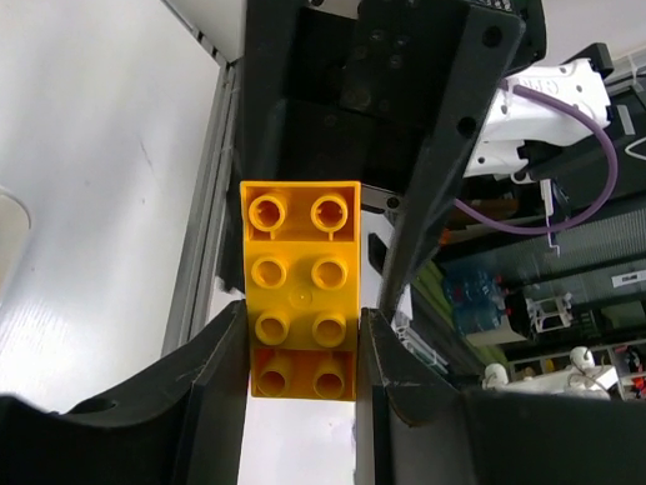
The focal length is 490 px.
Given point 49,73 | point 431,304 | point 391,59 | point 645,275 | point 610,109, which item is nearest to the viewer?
point 391,59

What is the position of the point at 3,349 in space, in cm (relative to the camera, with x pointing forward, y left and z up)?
(33.1, 22.1, -7.4)

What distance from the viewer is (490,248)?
13.488 feet

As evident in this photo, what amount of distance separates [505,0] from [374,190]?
12.8cm

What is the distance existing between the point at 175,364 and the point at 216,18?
69.6 centimetres

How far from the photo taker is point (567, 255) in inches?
159.84

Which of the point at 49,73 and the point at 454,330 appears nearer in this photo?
the point at 49,73

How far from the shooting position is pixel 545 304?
4326 millimetres

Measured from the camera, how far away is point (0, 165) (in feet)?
1.211

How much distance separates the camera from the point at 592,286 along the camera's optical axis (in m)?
4.237

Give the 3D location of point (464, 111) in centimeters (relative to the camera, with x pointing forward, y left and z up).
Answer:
(18.3, -5.2, 4.8)

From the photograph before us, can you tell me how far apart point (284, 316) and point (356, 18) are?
0.123m

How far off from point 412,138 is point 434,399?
14.5cm

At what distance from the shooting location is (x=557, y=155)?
19.36 inches

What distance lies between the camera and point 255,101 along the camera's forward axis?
0.184m

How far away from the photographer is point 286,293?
134mm

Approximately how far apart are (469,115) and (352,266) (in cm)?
8.6

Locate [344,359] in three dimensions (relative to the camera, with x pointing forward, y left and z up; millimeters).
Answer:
(139, -6, -33)

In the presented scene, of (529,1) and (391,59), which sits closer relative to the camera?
(391,59)

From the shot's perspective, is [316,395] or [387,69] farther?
[387,69]

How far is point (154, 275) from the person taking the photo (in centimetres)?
47.2

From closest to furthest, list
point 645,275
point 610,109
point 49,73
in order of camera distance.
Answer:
point 49,73 → point 610,109 → point 645,275

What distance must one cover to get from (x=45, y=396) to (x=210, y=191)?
30.5 centimetres
